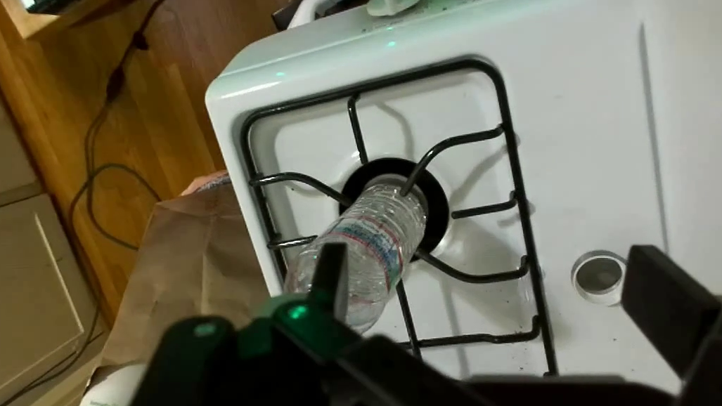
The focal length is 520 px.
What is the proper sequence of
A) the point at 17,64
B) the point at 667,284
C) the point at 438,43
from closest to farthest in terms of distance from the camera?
the point at 667,284, the point at 438,43, the point at 17,64

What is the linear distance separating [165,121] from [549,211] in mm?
1440

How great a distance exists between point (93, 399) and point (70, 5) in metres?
0.435

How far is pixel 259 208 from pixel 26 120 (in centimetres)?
163.7

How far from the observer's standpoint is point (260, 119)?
1.537 ft

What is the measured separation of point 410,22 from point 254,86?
0.143 meters

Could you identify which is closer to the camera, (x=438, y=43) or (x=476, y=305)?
(x=438, y=43)

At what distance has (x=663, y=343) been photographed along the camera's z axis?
132 millimetres

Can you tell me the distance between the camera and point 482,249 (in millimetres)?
453

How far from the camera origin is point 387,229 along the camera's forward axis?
35.2 centimetres

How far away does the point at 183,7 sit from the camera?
4.826 feet

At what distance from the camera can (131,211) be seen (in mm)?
1755

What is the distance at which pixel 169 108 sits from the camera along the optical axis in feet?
5.236

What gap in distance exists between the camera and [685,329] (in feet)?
0.406

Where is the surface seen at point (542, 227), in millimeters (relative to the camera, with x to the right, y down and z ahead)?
(150, 20, 417)

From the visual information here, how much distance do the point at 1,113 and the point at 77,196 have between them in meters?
0.337

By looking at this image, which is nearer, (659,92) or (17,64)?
(659,92)

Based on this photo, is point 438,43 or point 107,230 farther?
point 107,230

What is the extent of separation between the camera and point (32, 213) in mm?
1743

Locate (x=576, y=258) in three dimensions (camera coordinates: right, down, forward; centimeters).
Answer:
(17.8, 4.6, 41.7)

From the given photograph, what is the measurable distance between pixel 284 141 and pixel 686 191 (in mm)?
334

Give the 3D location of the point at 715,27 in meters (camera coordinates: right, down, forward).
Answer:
(0.243, -0.120, 0.343)

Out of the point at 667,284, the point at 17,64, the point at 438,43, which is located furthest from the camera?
the point at 17,64
